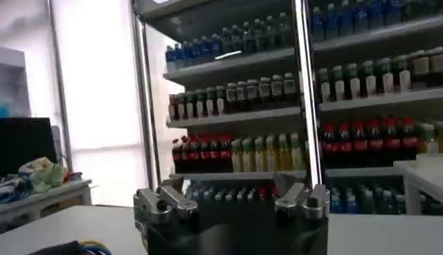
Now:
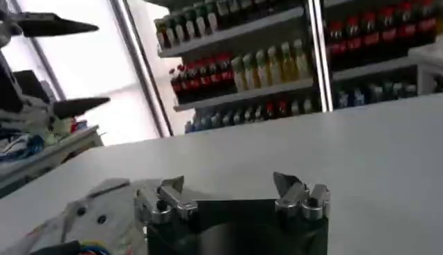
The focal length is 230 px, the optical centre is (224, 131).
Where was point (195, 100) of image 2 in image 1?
[192, 172]
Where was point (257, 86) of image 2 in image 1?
[253, 170]
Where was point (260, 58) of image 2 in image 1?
[259, 144]
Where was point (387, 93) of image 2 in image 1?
[378, 198]
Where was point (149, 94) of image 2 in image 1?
[149, 156]
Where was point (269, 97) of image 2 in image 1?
[264, 182]
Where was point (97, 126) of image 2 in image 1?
[90, 181]
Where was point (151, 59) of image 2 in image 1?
[158, 125]
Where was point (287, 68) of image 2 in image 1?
[283, 158]
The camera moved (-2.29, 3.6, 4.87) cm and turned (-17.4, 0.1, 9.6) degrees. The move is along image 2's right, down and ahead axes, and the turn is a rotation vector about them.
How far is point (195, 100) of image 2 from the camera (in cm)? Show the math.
In image 1: (192, 172)
Lens distortion: small
Without the rotation = (192, 172) rotated by (17.4, -0.1, -9.6) degrees = (193, 107)
Disparity in y = 107 - 100 = 7 px, too small to triangulate
Depth: about 148.0 cm
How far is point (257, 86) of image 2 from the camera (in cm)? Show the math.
In image 1: (253, 170)
Lens distortion: small
Without the rotation = (253, 170) rotated by (17.4, -0.1, -9.6) degrees = (253, 95)
Disparity in y = 95 - 86 = 9 px, too small to triangulate
Depth: about 134.6 cm
